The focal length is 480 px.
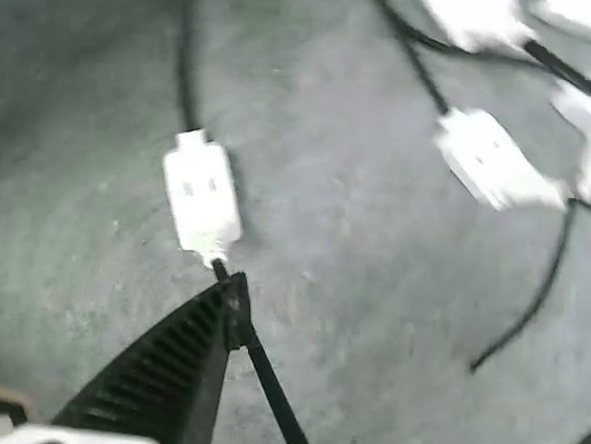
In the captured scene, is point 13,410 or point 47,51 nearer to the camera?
point 47,51

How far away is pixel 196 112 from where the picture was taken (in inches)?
9.62

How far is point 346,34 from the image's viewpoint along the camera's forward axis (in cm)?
26.1

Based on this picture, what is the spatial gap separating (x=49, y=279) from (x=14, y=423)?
83 millimetres

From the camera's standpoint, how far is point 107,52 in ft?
0.732

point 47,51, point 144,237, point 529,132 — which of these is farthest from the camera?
point 529,132

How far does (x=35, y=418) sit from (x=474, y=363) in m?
0.285

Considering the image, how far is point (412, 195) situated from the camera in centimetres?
29.9

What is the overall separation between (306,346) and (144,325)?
0.322ft

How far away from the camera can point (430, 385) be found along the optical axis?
338 mm

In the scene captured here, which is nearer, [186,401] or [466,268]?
[186,401]

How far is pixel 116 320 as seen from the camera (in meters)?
0.266

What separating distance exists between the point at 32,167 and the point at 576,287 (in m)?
0.360

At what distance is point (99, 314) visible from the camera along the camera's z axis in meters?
0.262

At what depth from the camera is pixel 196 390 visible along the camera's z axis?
92 millimetres

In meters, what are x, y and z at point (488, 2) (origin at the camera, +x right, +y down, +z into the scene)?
(0.111, -0.126, 0.277)

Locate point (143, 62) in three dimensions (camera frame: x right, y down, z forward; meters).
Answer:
(-0.074, -0.078, 0.229)

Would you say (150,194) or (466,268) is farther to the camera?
(466,268)

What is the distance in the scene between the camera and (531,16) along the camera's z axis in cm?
30.5

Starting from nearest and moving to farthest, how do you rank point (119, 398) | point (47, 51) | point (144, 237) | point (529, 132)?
1. point (119, 398)
2. point (47, 51)
3. point (144, 237)
4. point (529, 132)

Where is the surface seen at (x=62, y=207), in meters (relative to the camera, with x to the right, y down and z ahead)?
(-0.117, -0.007, 0.237)

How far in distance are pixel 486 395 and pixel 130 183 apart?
29.0 cm

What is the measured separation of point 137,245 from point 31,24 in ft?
0.385
